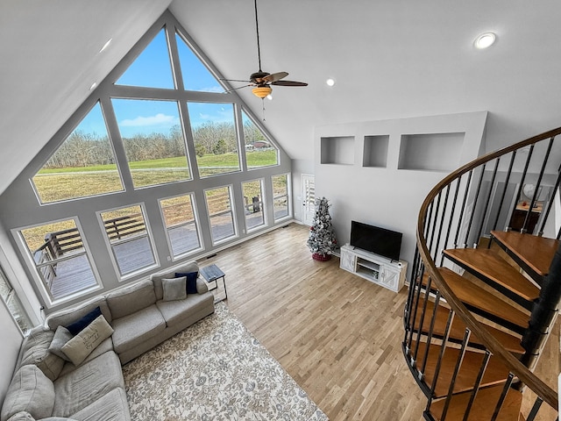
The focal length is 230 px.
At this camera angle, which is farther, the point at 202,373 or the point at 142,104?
the point at 142,104

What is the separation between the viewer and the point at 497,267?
211 cm

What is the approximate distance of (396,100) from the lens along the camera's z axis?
3.93 m

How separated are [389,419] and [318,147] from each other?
519 centimetres

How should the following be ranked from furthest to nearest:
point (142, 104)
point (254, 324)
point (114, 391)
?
point (142, 104)
point (254, 324)
point (114, 391)

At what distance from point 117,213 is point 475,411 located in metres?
6.15

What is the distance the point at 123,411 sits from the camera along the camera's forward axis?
8.32ft

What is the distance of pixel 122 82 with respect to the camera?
15.3 feet

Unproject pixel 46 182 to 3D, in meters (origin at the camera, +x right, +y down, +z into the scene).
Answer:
(-4.33, -0.51, 4.25)

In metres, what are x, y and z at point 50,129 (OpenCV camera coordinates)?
(-3.69, -1.30, 3.68)

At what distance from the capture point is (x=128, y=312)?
3879mm

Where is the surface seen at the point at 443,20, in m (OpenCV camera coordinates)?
(1.85, -2.16, 2.60)

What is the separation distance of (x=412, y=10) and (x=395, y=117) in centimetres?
189

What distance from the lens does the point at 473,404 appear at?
1.73m

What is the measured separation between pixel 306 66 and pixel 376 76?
1.23m

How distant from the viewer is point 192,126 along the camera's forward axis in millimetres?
5711

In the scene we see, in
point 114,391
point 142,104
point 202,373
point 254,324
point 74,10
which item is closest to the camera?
point 74,10

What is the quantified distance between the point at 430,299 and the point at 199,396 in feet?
12.9

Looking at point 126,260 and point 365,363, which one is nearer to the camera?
point 365,363

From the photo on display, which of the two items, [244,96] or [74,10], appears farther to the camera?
[244,96]

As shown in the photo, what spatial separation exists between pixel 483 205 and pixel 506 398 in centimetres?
501

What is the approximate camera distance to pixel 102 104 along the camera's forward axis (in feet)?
14.9

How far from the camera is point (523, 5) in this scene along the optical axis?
2.23 meters
